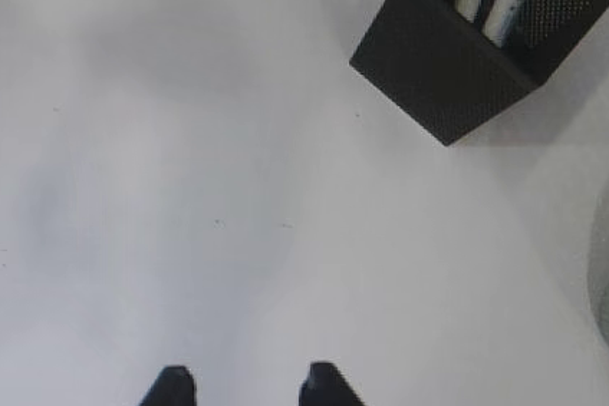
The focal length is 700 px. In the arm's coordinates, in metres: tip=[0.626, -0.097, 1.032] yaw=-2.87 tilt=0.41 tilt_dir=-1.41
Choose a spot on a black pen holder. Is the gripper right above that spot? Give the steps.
Black pen holder: at (431, 62)
Spot straight below the gripper: (212, 278)
Error right in the image ≈ 0.095 m
Error up in the image ≈ 0.099 m
Image right, in the arm's axes = (cos(yaw), sin(yaw)) = (cos(-2.87), sin(-2.87)) = (-0.963, -0.268)
Image up, in the arm's axes = (-sin(yaw), cos(yaw)) = (0.268, -0.963)
Move = error right × image right + error up × image up = 0.095 × (-0.963, -0.268) + 0.099 × (0.268, -0.963) = (-0.065, -0.121) m
Target = tip + move = (0.626, -0.097) + (-0.065, -0.121) = (0.561, -0.218) m
Distance to move = √((-0.065)² + (-0.121)²) = 0.137 m
Lined up (within 0.02 m)? 0.137 ≥ 0.02, so no
